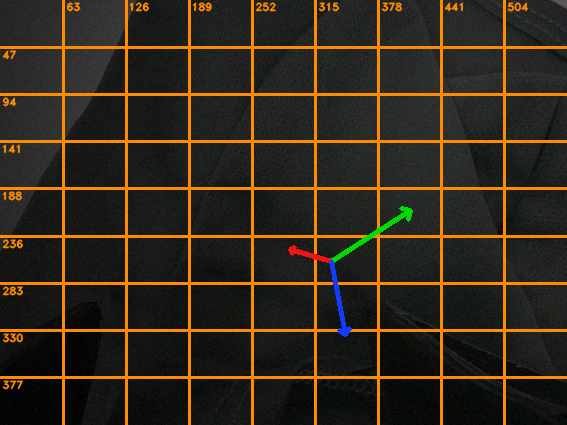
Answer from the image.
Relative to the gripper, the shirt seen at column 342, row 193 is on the right.
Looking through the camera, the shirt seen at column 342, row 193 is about 149 mm away.
